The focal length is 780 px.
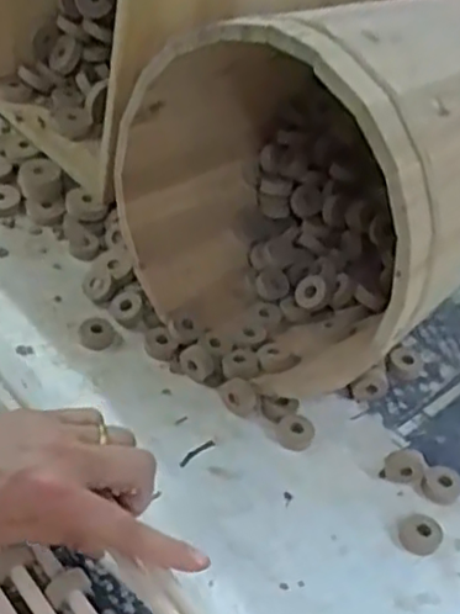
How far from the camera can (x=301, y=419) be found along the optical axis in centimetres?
53.1

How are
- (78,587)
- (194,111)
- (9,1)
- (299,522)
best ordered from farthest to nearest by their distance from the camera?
1. (9,1)
2. (194,111)
3. (299,522)
4. (78,587)

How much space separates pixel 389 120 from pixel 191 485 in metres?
0.24

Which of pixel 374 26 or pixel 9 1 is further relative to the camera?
pixel 9 1

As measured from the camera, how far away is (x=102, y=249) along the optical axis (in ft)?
2.07

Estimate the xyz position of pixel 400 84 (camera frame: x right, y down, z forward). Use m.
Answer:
(0.088, -0.114, 0.445)

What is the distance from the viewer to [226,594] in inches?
17.08

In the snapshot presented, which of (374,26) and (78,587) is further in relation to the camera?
(374,26)

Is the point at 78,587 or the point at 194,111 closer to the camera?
the point at 78,587

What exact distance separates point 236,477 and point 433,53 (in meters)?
0.27

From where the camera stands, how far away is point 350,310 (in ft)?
1.92

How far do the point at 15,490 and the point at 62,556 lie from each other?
0.08 meters

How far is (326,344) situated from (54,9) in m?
0.38

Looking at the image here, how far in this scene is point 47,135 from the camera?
0.69m

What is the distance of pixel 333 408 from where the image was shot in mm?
556

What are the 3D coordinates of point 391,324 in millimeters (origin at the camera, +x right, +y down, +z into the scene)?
(90, 12, 455)

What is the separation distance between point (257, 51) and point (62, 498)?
339 mm

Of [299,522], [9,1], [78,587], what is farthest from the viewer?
[9,1]

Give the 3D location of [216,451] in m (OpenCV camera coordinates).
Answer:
(-0.009, 0.097, 0.510)

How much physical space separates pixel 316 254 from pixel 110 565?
30.2cm

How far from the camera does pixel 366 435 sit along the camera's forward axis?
1.789 feet

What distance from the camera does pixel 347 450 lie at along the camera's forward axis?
1.747 feet

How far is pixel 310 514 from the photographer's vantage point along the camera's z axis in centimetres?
48.7
